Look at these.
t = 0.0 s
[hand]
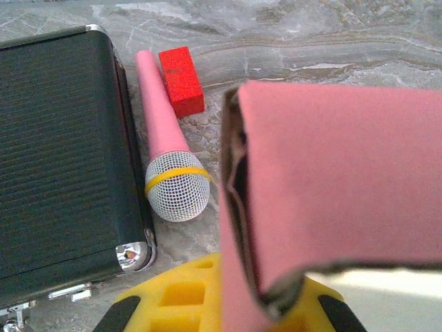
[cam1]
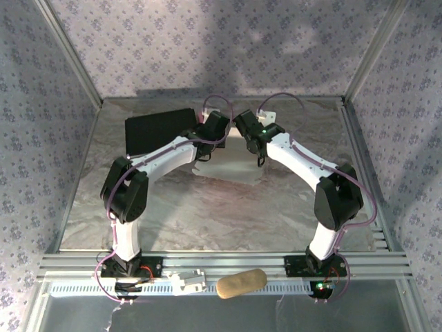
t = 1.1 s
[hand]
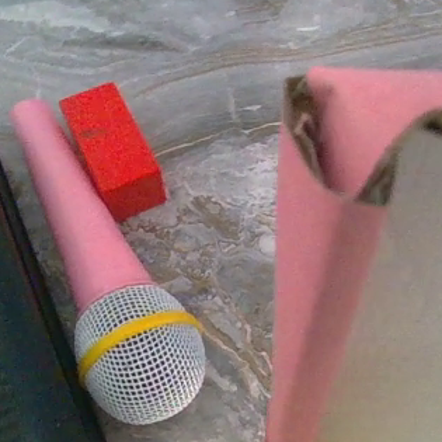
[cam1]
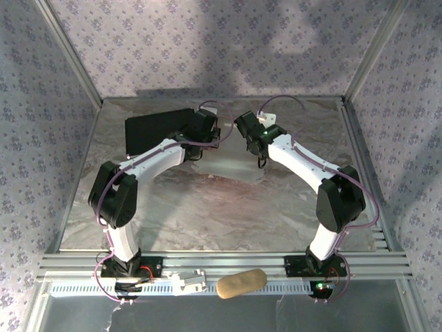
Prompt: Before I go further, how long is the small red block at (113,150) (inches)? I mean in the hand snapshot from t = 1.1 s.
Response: 2.6 in

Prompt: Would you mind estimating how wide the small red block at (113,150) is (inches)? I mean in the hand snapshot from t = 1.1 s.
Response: 1.2 in

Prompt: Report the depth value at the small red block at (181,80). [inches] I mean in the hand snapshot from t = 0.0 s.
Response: 9.9 in

